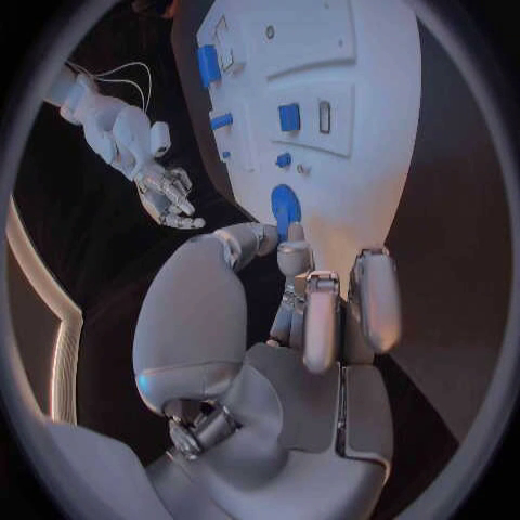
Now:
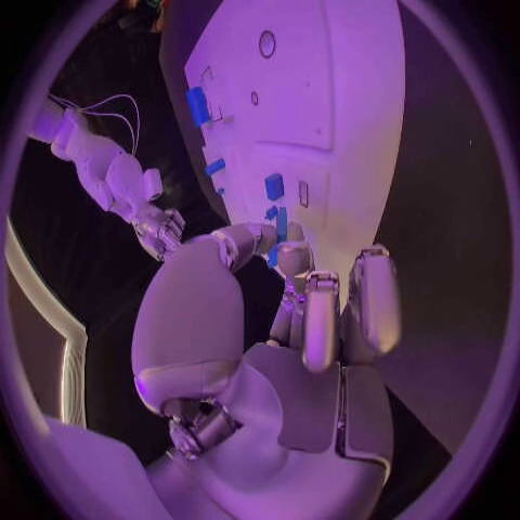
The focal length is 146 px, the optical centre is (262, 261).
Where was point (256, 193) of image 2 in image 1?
[266, 142]
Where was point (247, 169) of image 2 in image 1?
[257, 116]
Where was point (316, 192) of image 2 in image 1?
[339, 114]
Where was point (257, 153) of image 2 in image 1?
[270, 91]
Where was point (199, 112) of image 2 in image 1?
[209, 68]
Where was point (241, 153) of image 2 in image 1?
[251, 99]
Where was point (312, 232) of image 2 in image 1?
[334, 169]
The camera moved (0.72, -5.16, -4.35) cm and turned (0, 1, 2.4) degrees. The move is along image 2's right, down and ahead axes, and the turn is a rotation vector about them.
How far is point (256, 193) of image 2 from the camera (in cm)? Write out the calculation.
In image 1: (266, 142)
Lens distortion: too large to triangulate
Depth by eye ≈ 23.5 cm
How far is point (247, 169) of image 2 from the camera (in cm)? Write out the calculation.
In image 1: (257, 116)
Lens distortion: too large to triangulate
Depth by eye ≈ 21.8 cm
